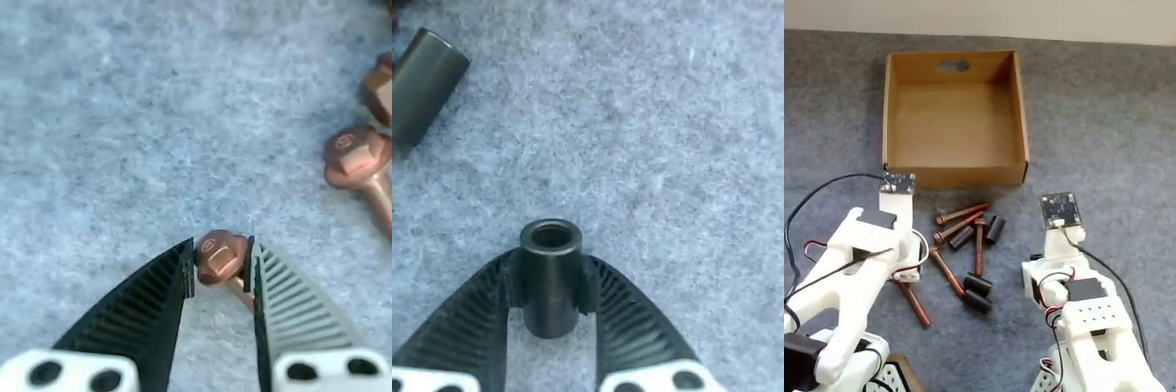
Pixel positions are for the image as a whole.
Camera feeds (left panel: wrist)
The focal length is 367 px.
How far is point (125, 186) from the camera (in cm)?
11.9
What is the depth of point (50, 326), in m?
0.15
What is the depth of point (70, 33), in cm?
9.7
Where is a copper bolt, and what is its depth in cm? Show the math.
Pixel: (221, 256)
Edges: (198, 274), (241, 269)
Apparent size = sqrt((241 - 198)**2 + (274 - 269)**2) = 43 px
Real size ~ 1.4 cm
Depth = focal length * real size / apparent size = 367 * 1.4 / 43 = 11.9 cm
